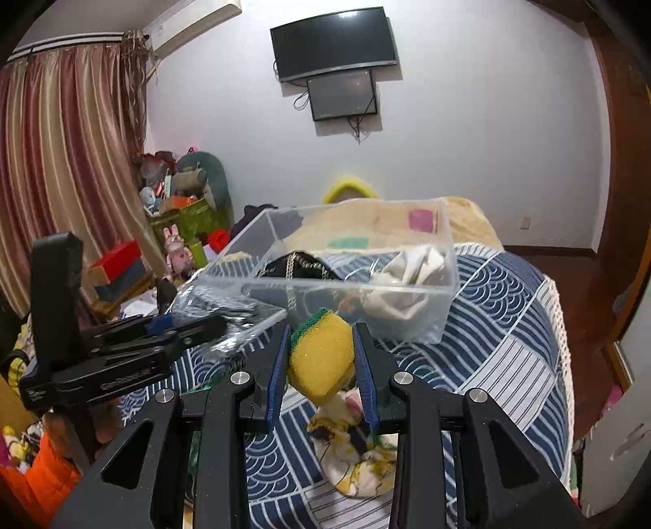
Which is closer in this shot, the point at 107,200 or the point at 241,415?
the point at 241,415

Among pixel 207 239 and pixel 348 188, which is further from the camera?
pixel 348 188

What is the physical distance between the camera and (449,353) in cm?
19.5

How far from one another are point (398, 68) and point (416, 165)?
641 mm

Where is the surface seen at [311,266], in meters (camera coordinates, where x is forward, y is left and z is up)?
(0.305, 0.009, 0.005)

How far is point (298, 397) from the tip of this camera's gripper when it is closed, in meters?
0.109

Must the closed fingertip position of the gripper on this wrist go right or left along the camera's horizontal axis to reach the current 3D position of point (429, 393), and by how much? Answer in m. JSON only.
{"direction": "right", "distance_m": 0.034}

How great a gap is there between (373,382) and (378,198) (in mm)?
1620

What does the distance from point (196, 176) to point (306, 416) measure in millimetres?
1829

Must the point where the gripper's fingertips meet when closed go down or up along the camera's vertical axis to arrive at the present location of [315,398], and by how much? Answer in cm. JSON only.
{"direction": "down", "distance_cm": 2.2}

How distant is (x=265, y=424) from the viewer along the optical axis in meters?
0.065

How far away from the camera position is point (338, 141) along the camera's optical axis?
1438mm

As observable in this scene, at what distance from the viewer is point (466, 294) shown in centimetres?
23.0

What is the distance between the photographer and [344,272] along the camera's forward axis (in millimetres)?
324

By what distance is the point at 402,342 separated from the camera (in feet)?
0.727

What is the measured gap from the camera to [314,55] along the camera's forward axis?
3.605ft

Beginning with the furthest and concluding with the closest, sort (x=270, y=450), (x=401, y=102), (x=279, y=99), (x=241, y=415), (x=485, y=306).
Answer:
1. (x=279, y=99)
2. (x=401, y=102)
3. (x=485, y=306)
4. (x=270, y=450)
5. (x=241, y=415)

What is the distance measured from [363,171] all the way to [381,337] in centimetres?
146.8

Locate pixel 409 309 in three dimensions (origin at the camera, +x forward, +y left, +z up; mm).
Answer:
(191, -73, -32)

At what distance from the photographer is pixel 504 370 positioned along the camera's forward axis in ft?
0.528

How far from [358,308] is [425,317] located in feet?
0.189

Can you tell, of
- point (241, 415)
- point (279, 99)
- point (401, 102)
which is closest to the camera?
point (241, 415)

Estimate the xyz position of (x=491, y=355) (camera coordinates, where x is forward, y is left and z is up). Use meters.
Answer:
(0.179, -0.156, -0.077)

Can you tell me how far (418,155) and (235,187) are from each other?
1.324 meters

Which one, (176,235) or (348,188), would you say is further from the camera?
(348,188)

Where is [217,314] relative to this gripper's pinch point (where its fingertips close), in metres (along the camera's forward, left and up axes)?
(0.055, 0.080, 0.002)

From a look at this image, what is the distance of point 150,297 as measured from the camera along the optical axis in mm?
891
